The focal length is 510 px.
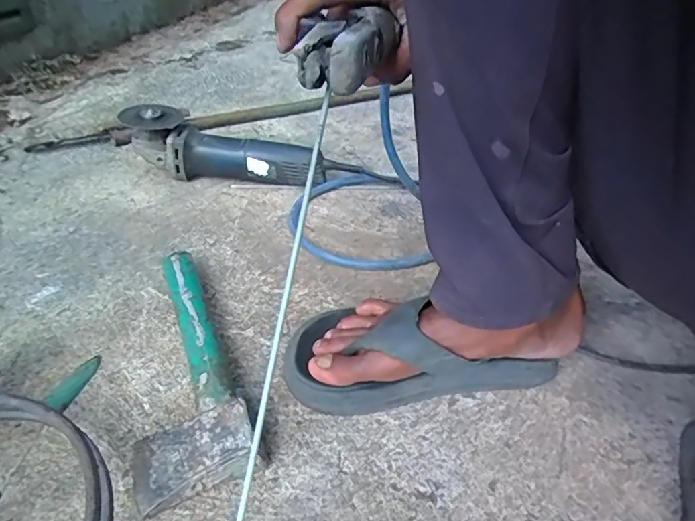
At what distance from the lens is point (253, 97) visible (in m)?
1.03

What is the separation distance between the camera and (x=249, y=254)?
0.60 m

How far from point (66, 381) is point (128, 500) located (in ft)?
0.43

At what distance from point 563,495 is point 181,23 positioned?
1.55m

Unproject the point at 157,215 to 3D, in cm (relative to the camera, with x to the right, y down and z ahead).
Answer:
(-25.0, -5.9, 65.4)

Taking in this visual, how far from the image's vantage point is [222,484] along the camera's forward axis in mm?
367

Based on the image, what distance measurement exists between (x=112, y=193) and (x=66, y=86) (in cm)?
48.1

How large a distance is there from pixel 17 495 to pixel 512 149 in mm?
416

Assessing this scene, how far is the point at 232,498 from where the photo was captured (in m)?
0.36

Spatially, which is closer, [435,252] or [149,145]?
[435,252]

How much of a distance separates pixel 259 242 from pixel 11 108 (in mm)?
609

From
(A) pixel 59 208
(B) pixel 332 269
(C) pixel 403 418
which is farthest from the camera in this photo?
(A) pixel 59 208

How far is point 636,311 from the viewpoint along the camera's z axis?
1.846ft

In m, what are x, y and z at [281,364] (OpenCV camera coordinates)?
(-0.061, 0.096, 0.463)

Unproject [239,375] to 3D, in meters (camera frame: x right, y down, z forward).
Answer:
(-0.098, 0.104, 0.453)

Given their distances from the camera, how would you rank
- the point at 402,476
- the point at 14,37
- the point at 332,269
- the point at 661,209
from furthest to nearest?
the point at 14,37 > the point at 332,269 > the point at 402,476 > the point at 661,209

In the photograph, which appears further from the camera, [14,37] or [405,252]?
[14,37]

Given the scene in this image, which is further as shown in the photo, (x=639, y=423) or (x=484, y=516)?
(x=639, y=423)

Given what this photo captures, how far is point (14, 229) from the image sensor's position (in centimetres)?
60.2

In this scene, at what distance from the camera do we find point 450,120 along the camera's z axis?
31.5 centimetres

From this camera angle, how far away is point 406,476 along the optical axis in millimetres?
389

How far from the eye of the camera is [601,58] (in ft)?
0.99

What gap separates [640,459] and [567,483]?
0.07 meters
